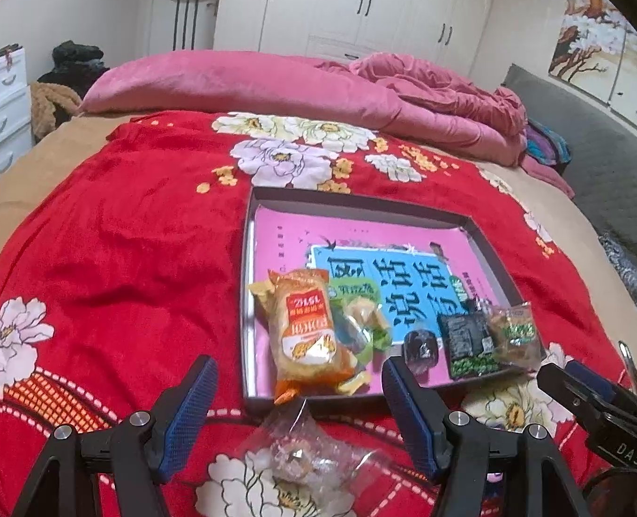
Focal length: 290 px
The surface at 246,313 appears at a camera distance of 0.21 m.
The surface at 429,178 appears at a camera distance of 0.47 m.
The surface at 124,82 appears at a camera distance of 0.49 m.
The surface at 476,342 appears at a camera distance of 0.23 m.
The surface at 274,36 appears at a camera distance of 1.91 m.
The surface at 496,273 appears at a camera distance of 0.32 m.
